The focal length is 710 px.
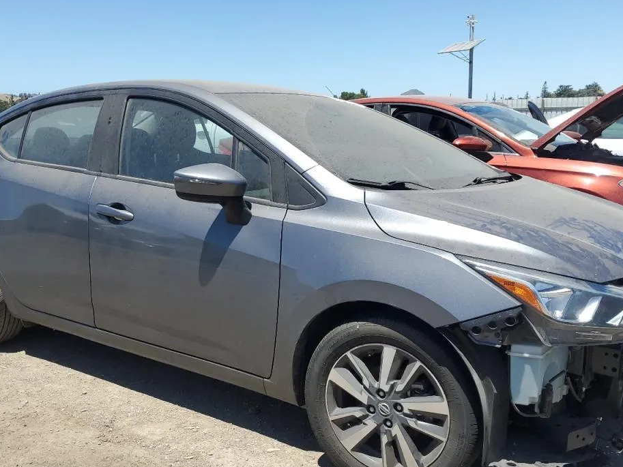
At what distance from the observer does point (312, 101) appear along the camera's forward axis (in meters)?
3.96

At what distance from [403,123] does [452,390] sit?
2.06 m

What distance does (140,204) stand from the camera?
11.6 feet

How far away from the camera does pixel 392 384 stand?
281 centimetres

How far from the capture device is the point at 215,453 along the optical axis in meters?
3.26

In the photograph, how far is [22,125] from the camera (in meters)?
4.39

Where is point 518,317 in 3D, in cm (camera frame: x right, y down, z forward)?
(74, 30, 253)

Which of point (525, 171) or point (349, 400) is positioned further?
point (525, 171)

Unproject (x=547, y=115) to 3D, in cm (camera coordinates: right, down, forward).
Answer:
(481, -240, 1462)

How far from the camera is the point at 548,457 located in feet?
8.85

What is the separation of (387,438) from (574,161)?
365 centimetres

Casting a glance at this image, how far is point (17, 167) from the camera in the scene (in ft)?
13.8

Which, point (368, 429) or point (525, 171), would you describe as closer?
point (368, 429)

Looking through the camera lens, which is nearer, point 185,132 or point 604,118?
point 185,132

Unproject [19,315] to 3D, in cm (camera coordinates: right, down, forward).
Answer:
(-178, 50, 426)

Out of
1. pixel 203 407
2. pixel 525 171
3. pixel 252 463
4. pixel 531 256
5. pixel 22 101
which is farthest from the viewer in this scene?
pixel 525 171

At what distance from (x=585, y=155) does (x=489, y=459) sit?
13.8 feet

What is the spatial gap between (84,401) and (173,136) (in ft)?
5.06

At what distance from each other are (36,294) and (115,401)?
0.80 metres

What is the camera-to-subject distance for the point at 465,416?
8.71ft

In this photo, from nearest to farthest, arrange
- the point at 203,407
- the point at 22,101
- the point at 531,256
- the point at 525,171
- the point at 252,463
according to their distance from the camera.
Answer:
1. the point at 531,256
2. the point at 252,463
3. the point at 203,407
4. the point at 22,101
5. the point at 525,171

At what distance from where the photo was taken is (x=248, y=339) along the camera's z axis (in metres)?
3.18

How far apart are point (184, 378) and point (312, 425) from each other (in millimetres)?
1370
